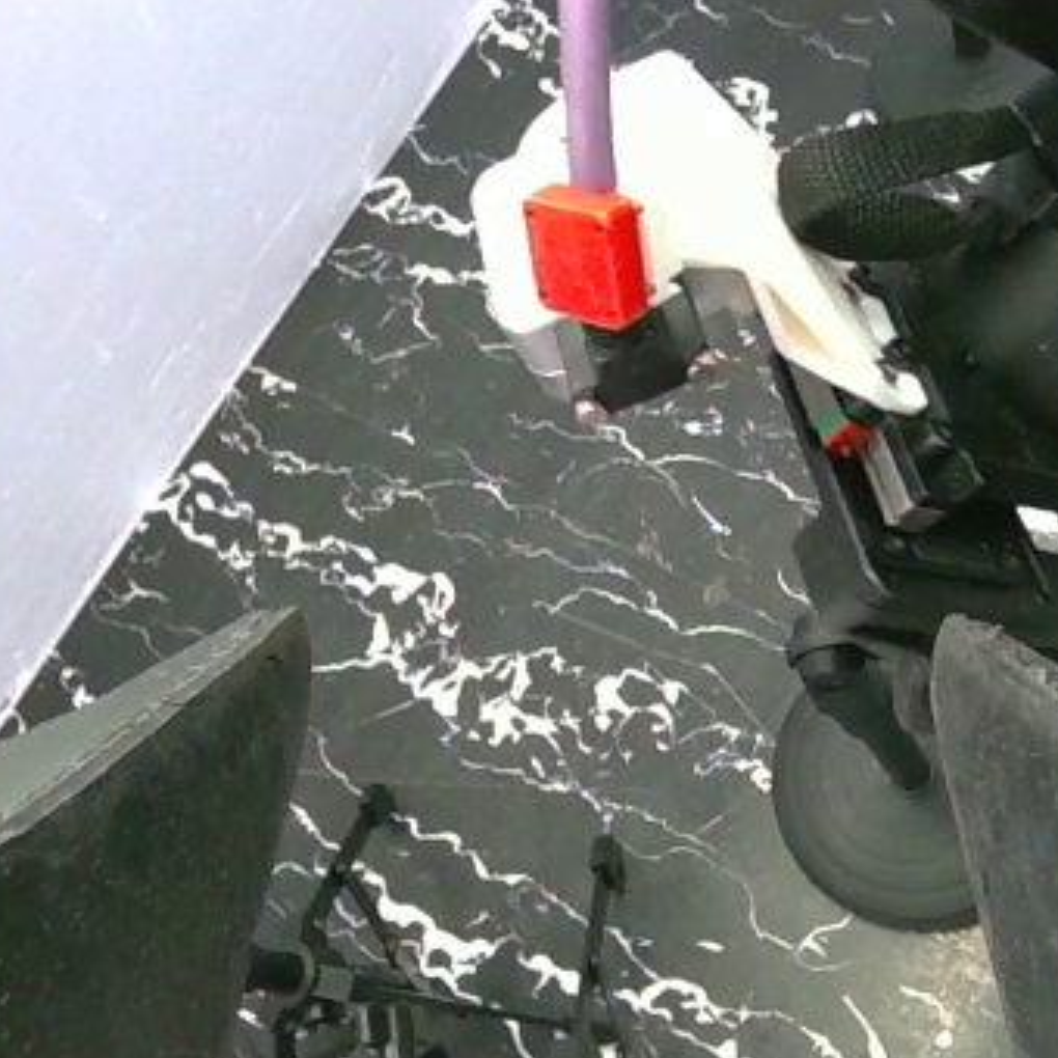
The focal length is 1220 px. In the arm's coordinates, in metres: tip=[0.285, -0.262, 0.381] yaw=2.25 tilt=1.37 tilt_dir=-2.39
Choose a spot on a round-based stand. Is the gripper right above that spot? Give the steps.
Round-based stand: pixel (875, 844)
Going straight down, the gripper lands at: (953, 976)
Error right in the picture ≈ -0.022 m
Error up in the picture ≈ 0.046 m
Picture right, in the arm's axes = (cos(yaw), sin(yaw)) = (cos(2.25), sin(2.25)) = (-0.628, 0.778)
Picture up, in the arm's axes = (-sin(yaw), cos(yaw)) = (-0.778, -0.628)
Move = error right · picture right + error up · picture up = -0.022 · (-0.628, 0.778) + 0.046 · (-0.778, -0.628) = (-0.022, -0.046) m
Target = tip + move = (0.285, -0.262) + (-0.022, -0.046) = (0.263, -0.308) m
Length of the move = √((-0.022)² + (-0.046)²) = 0.051 m
Lined up (within 0.02 m)? 0.051 ≥ 0.02, so no
